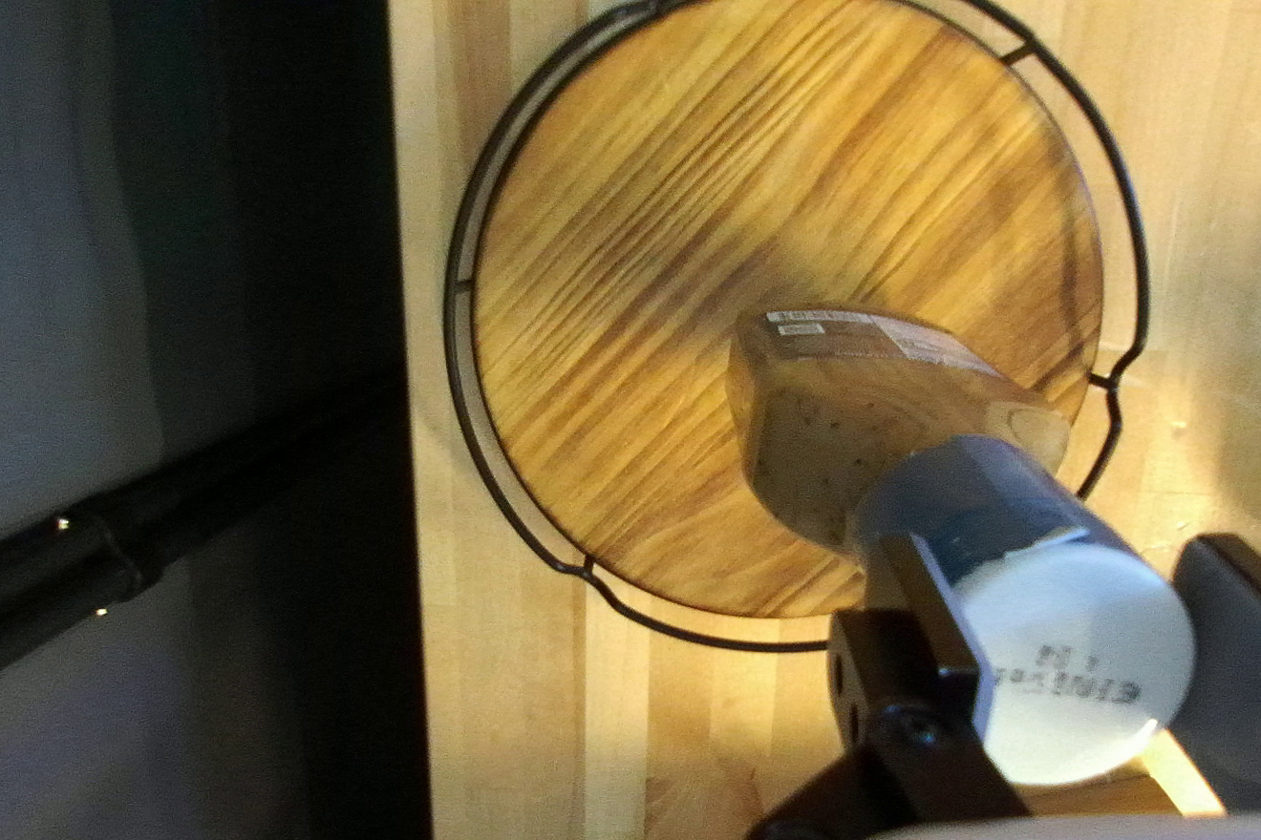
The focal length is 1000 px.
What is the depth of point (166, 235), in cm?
51.5
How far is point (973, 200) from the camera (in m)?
0.353
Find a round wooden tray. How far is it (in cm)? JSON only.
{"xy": [795, 152], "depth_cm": 35.1}
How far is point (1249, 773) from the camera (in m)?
0.135
